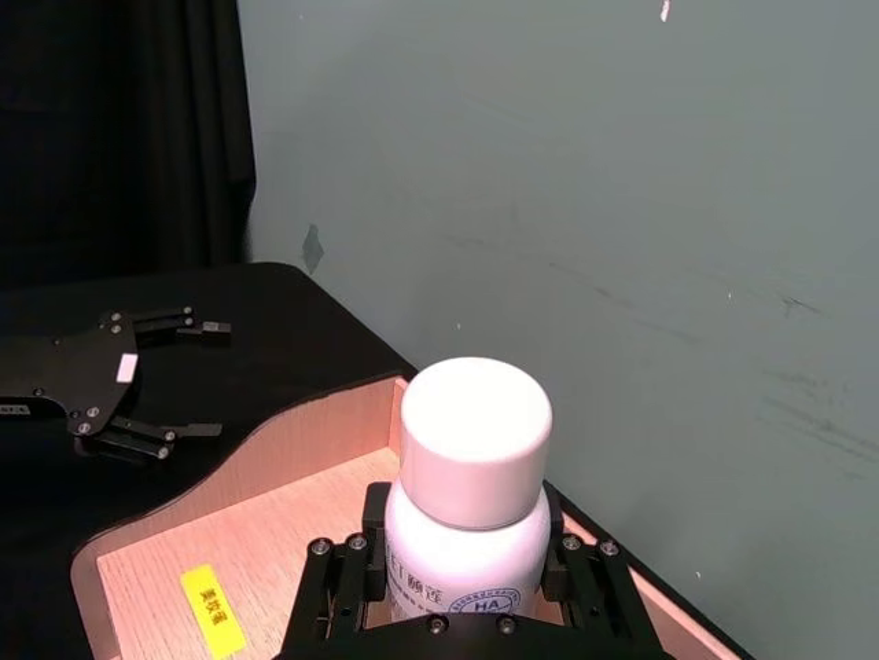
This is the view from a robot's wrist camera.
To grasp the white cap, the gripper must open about 2.7 cm.
